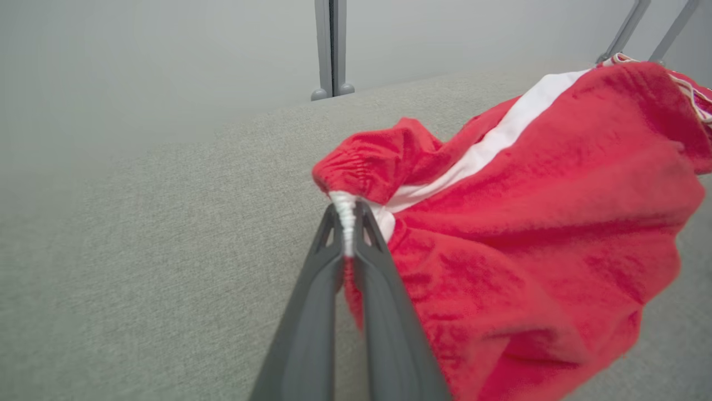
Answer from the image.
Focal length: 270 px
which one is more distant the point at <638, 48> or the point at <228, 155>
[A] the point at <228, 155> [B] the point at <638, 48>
B
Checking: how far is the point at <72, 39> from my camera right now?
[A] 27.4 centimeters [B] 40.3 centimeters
B
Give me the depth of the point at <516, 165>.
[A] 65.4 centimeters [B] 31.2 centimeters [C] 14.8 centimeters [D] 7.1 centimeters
C
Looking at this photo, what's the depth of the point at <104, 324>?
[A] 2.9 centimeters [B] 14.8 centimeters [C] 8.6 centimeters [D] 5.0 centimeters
B
